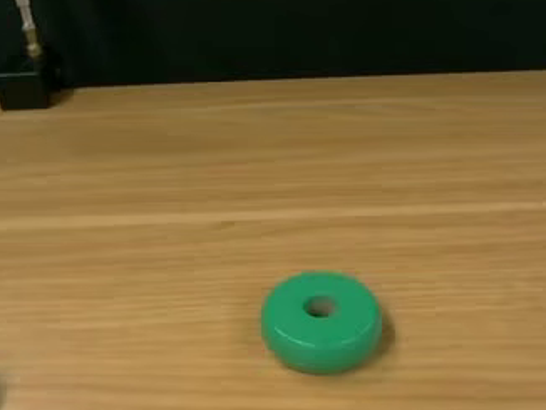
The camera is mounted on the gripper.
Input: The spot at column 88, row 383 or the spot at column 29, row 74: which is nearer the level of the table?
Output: the spot at column 88, row 383
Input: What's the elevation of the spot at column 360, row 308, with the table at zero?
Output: 21mm
